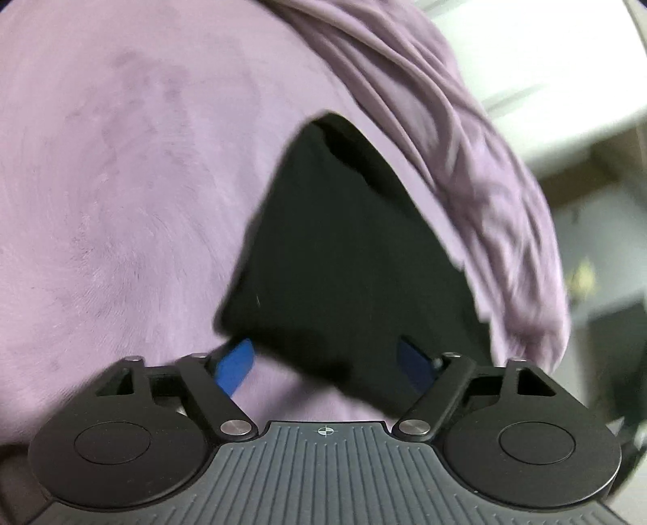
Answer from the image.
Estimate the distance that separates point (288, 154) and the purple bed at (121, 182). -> Around 15.0 cm
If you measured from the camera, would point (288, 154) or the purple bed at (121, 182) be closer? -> The purple bed at (121, 182)
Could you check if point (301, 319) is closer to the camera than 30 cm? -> Yep
